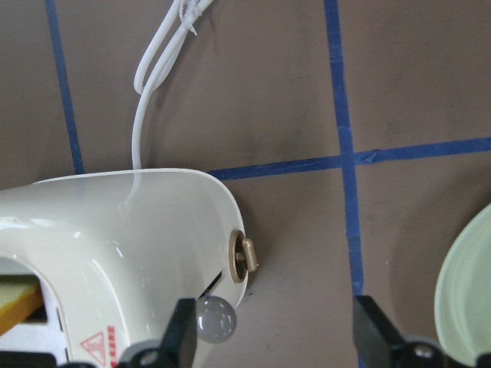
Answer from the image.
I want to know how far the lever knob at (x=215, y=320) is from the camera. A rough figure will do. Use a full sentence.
Seen from the camera, the lever knob at (x=215, y=320) lies at a depth of 0.17 m.
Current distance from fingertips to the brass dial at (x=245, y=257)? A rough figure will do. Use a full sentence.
Right now, the brass dial at (x=245, y=257) is 0.11 m from the gripper tips.
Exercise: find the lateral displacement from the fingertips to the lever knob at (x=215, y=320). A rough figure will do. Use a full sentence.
The left-right offset of the lever knob at (x=215, y=320) with respect to the end effector is 0.03 m left.
